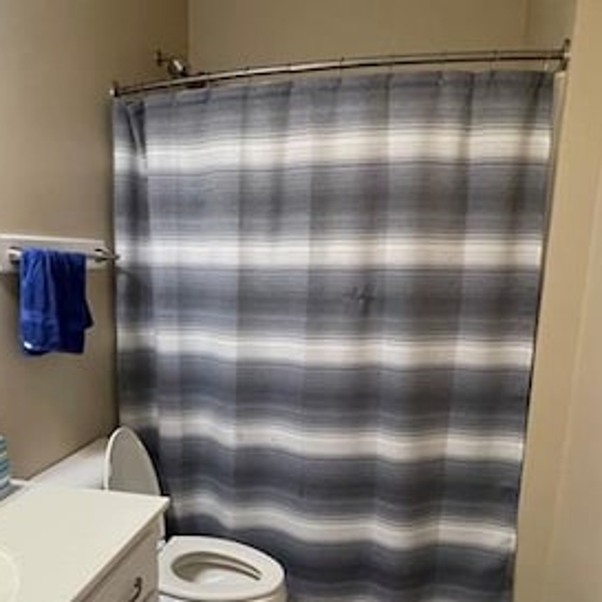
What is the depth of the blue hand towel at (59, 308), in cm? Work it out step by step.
Endpoints: (55, 249), (55, 354)
Real size ≈ 26.7 cm
Size in the image = 354 - 249 = 105 px
Focal length ≈ 580 px
Depth = focal length · real size / size in the image = 580 · 26.7 / 105 = 147.5 cm
